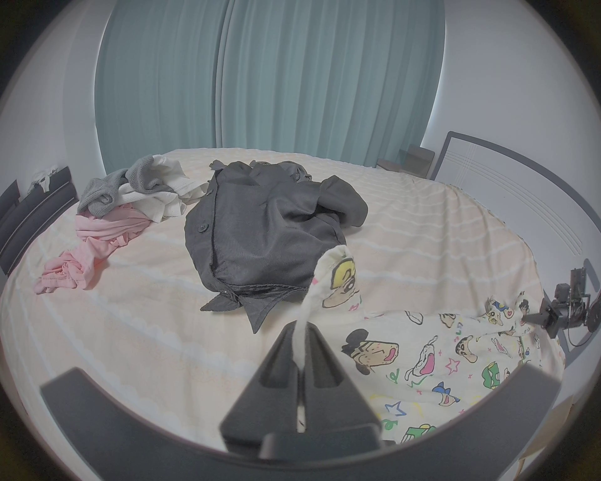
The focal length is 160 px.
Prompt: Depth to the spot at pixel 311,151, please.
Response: approximately 121.3 centimeters

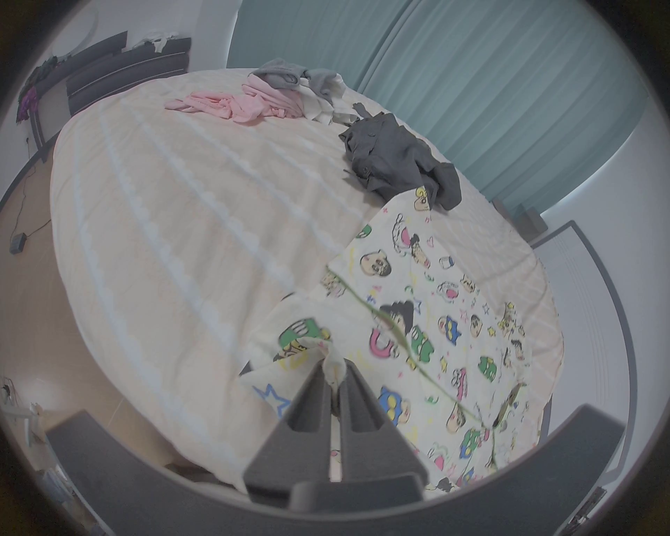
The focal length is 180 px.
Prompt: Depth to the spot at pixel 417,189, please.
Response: approximately 25.4 centimeters

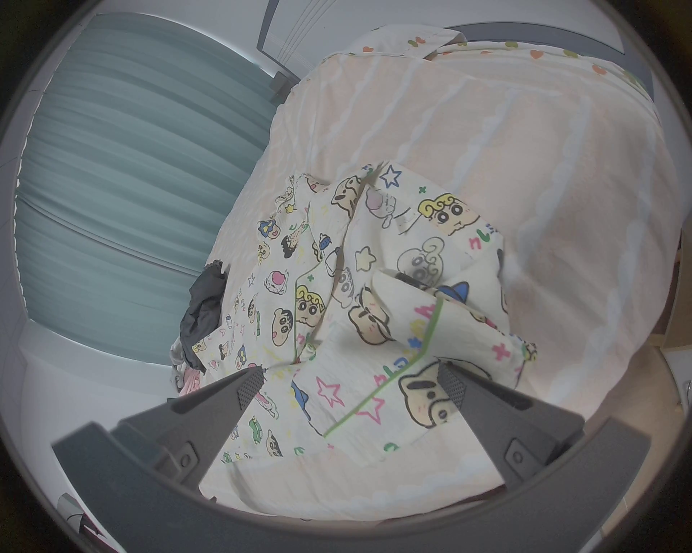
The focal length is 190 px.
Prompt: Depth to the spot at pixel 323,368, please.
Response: approximately 13.3 centimeters

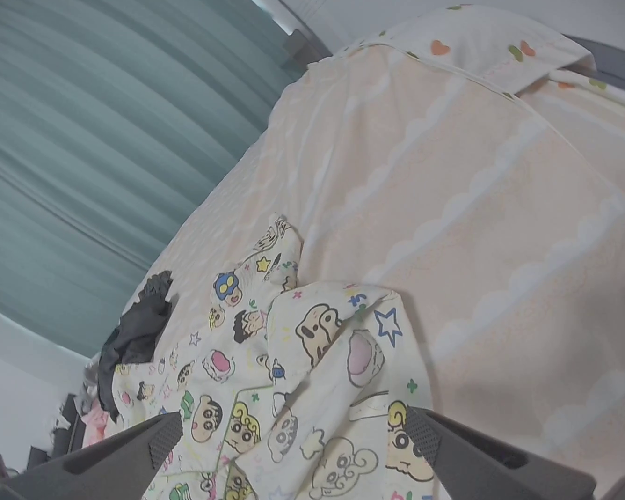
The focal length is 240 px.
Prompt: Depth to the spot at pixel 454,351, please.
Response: approximately 12.8 centimeters

